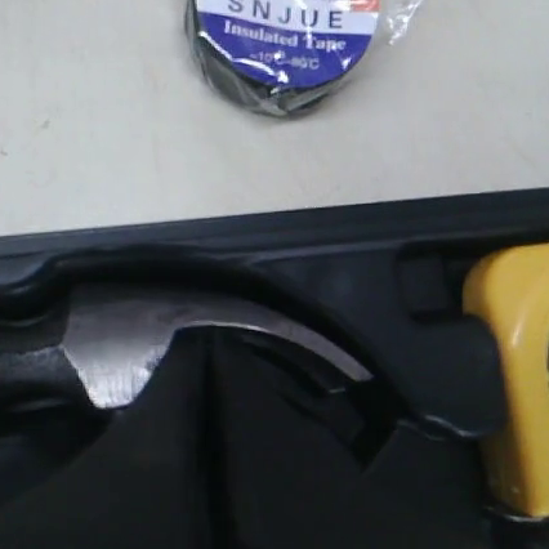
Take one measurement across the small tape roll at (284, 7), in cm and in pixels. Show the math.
Actual span ~ 5.0 cm
Edges: (186, 25), (375, 25)
Apparent span = 375 - 186 = 189 px
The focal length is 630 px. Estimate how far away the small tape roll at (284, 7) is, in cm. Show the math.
Distance = focal length * actual span / apparent span = 630 * 5.0 / 189 = 16.7 cm
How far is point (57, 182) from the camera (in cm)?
16.8
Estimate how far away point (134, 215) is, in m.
0.168
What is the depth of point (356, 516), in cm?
6.2
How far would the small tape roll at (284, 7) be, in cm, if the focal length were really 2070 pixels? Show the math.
Distance = focal length * actual span / apparent span = 2070 * 5.0 / 189 = 54.8 cm
